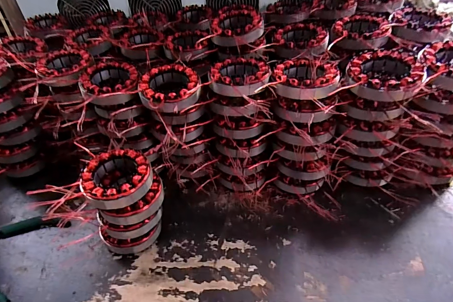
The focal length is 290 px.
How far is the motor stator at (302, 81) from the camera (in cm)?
39.5
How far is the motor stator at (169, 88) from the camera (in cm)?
41.2
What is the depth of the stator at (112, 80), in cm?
42.6
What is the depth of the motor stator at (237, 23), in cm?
47.9
